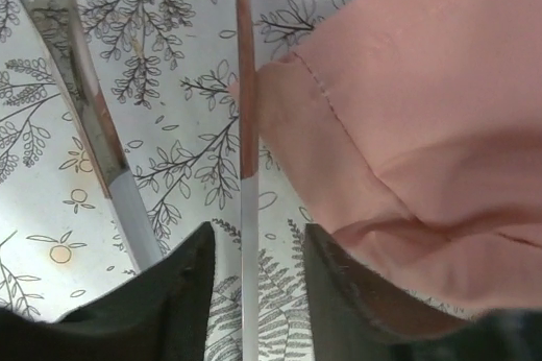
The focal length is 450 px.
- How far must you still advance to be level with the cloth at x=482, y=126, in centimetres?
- roughly 2.4 cm
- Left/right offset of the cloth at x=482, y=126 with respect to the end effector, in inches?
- 2.8 in to the right
